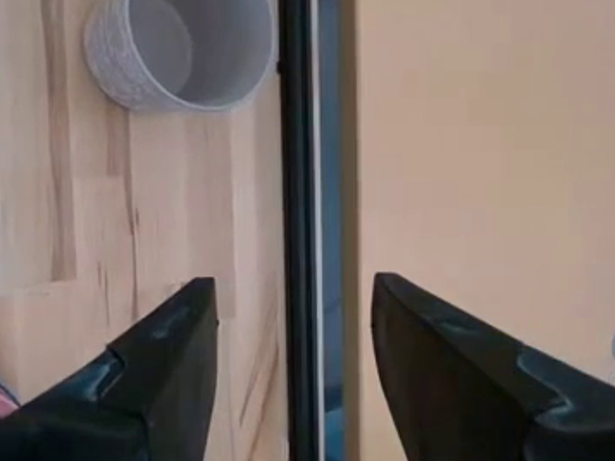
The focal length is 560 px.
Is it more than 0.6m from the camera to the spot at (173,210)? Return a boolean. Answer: False
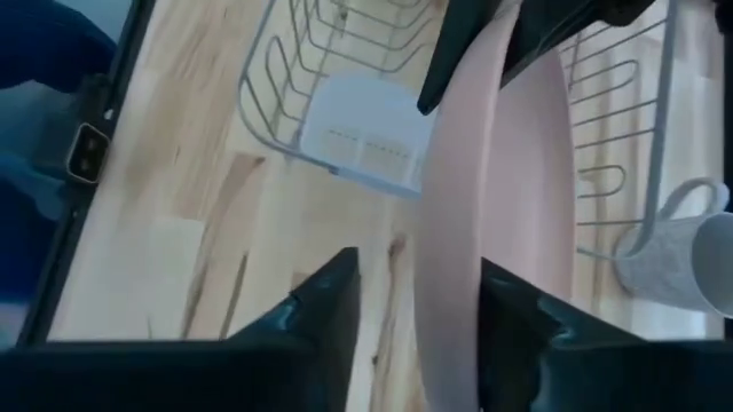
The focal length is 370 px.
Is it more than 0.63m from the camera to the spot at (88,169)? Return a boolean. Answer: False
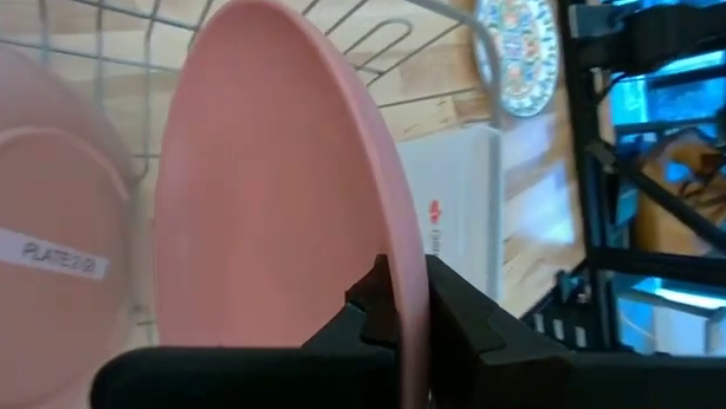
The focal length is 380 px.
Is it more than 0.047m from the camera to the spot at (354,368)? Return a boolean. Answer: False
